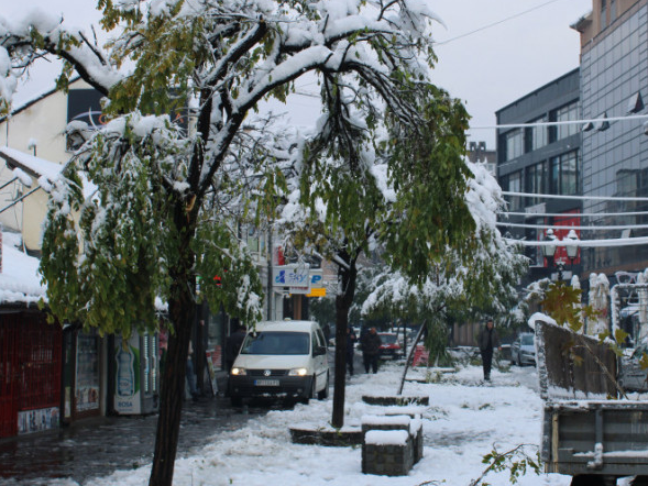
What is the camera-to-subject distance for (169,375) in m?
7.90

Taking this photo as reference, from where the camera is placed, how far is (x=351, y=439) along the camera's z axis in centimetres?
1463

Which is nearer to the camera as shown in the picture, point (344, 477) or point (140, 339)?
point (344, 477)

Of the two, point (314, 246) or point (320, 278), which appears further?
point (320, 278)

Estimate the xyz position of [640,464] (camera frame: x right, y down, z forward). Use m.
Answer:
(2.22, 1.56, 6.71)

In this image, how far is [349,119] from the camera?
851cm

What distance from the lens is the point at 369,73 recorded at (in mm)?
7740

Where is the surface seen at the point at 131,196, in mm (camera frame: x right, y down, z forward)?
(-1330, -325, 6858)

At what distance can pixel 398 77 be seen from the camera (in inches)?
303

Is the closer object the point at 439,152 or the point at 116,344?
the point at 439,152

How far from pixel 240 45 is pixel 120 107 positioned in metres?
1.10

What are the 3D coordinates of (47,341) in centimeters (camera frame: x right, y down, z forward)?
(-491, 175, 1777)

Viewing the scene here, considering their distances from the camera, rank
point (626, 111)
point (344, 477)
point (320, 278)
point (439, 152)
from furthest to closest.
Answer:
point (626, 111), point (320, 278), point (344, 477), point (439, 152)

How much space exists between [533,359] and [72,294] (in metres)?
38.3

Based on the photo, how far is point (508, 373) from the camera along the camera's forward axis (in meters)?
36.8

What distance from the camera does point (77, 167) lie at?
23.8 feet

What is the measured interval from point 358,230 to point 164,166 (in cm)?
196

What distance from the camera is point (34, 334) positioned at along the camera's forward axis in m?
17.3

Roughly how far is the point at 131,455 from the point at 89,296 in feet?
25.2

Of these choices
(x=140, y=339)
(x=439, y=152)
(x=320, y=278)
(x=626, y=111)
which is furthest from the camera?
(x=626, y=111)

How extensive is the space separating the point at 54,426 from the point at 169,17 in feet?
39.4

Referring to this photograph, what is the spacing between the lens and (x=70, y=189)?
7063 millimetres

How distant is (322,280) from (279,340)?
3226 millimetres
